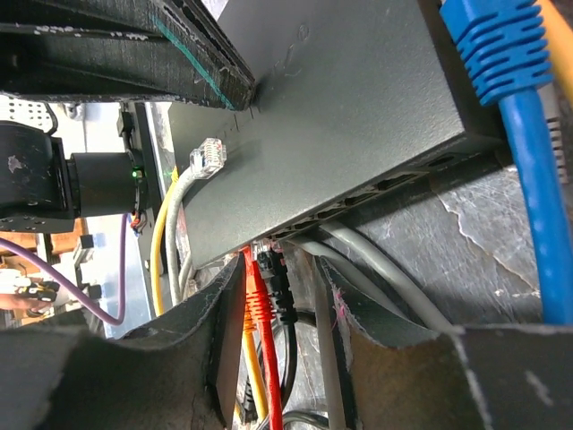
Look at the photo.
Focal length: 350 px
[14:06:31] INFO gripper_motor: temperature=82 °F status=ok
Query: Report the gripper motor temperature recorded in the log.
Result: 82 °F
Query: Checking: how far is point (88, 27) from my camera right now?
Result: 10 cm.
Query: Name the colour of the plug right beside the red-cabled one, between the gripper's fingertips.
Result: black
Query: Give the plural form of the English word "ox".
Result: oxen
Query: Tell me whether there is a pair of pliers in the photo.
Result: No, there are no pliers in view.
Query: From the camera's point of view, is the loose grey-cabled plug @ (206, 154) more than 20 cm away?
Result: No.
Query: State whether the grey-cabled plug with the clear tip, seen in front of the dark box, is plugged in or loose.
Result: loose
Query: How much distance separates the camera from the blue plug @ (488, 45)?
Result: 6 cm.
